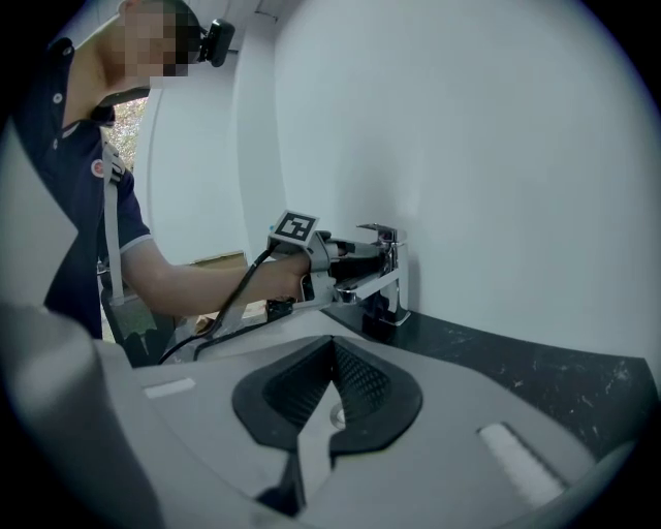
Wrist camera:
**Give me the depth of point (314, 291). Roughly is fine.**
It's 8 inches away.

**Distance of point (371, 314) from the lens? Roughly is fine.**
The camera is 12 inches from point (371, 314).

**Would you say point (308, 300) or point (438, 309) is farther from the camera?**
That would be point (438, 309).

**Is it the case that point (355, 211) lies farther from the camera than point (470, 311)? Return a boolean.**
true

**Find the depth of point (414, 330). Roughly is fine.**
Roughly 9 inches.

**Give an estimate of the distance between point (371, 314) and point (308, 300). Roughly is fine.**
I'd say 6 inches.

